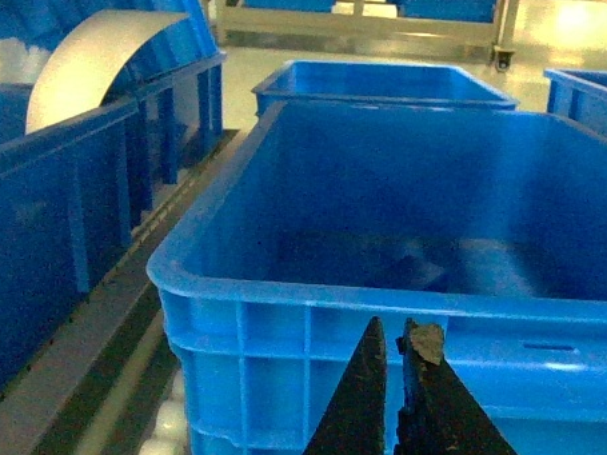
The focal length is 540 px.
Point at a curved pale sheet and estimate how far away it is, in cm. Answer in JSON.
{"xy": [87, 62], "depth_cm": 52.6}
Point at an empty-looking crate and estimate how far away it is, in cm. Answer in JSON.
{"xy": [446, 86], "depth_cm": 99.9}
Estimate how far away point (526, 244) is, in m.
0.627
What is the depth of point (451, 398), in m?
0.079
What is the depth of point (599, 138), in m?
0.494
